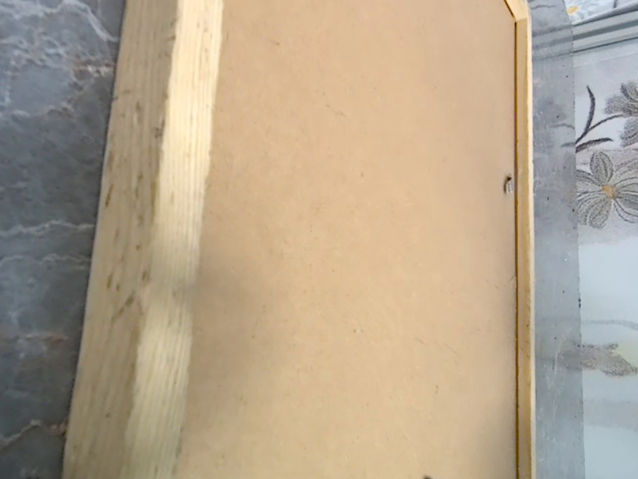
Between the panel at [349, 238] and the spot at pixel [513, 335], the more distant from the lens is the spot at pixel [513, 335].
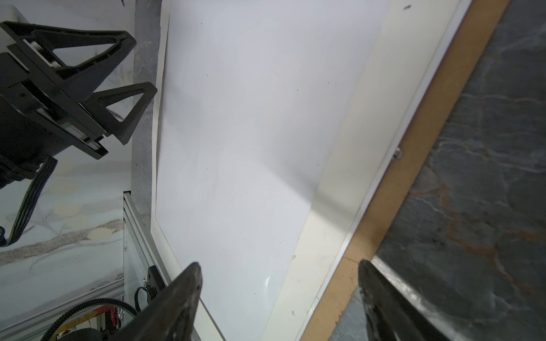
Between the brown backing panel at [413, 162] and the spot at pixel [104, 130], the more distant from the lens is the spot at pixel [104, 130].
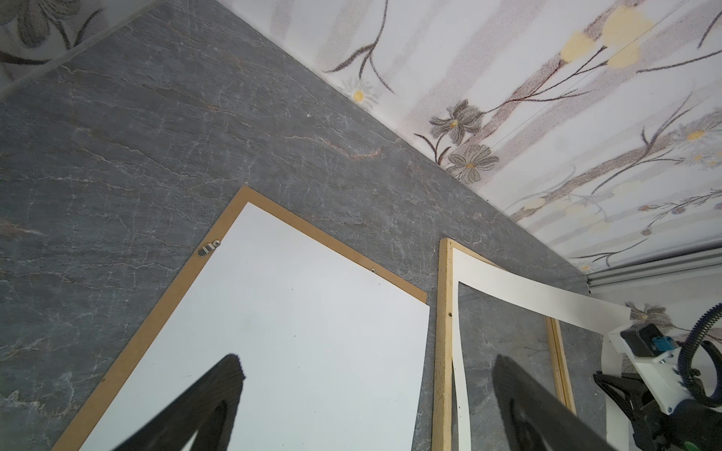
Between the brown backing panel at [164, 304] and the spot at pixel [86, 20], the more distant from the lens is the spot at pixel [86, 20].
